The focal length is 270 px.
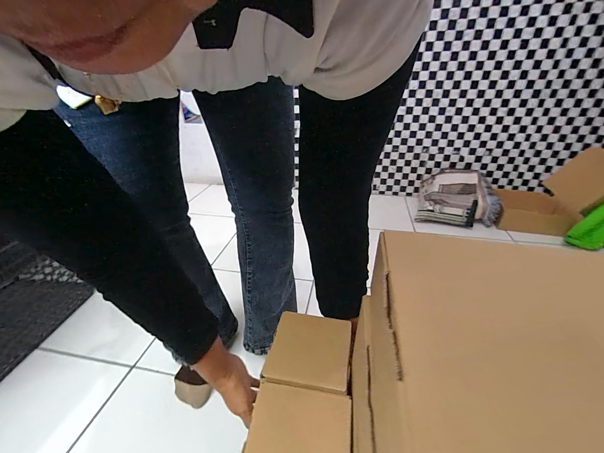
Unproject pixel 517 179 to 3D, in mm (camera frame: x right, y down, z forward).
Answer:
(1135, -250, 1437)

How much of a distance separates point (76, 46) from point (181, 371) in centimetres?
75.0

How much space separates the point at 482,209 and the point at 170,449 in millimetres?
1430

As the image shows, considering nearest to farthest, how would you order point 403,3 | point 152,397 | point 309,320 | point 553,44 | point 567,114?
point 403,3 < point 309,320 < point 152,397 < point 553,44 < point 567,114

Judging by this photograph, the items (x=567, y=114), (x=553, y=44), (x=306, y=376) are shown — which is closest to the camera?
(x=306, y=376)

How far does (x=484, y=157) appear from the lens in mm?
1390

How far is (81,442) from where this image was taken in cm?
56.4

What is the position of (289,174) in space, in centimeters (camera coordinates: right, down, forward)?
(-2.3, -9.8, 51.6)

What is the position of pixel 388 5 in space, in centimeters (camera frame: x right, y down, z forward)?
(5.5, -14.1, 17.4)

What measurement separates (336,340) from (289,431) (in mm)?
119

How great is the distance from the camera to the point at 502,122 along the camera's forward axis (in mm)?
1295

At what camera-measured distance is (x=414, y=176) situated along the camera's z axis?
1503mm

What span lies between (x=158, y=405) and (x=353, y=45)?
2.535ft

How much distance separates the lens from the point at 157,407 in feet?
2.021

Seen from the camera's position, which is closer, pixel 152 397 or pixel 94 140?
pixel 94 140

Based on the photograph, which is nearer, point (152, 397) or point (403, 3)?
point (403, 3)

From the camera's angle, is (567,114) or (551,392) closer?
(551,392)

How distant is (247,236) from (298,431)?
0.350 metres

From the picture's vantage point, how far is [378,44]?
19.1 cm

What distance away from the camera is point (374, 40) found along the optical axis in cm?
18.8

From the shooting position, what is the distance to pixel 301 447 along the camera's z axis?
0.275m

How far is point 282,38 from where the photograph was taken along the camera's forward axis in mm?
202

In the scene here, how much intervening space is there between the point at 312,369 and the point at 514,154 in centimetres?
152.5
